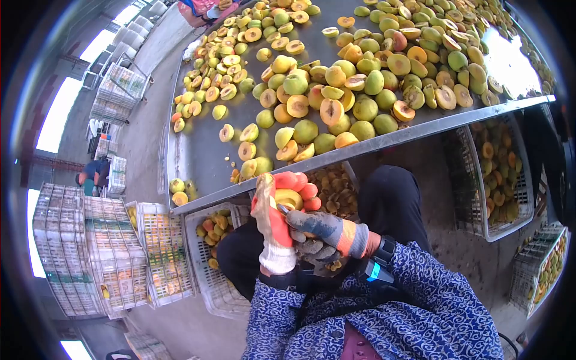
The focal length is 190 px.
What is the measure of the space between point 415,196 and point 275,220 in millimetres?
260

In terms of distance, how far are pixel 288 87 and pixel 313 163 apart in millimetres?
212

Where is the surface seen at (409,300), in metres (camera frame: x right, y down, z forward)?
(0.228, 0.230, 0.262)

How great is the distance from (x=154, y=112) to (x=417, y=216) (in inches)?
92.50

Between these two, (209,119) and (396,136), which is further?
(209,119)

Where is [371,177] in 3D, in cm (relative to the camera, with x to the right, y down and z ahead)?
(13.9, -1.4, 31.4)

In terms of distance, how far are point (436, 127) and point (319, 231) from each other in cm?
33.8

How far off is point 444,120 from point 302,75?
1.205 feet

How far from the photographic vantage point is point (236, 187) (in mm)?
470

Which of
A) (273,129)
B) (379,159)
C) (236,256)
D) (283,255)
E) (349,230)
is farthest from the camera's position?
(379,159)

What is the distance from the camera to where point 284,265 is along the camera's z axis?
1.031 feet

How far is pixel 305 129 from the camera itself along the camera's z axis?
0.433 m

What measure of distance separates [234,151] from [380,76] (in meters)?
0.469

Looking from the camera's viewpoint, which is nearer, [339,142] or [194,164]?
[339,142]

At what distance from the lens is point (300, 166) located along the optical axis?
407 mm

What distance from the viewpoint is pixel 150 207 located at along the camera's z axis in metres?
0.660

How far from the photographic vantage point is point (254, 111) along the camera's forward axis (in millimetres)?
542

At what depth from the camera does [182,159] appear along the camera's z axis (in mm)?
664

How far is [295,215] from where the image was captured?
28.1 centimetres

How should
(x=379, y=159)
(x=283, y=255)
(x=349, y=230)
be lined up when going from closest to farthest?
(x=349, y=230)
(x=283, y=255)
(x=379, y=159)

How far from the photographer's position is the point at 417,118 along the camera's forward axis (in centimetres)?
36.1

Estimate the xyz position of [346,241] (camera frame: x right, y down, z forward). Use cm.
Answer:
(8.1, 8.8, 27.3)

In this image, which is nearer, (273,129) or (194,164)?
(273,129)
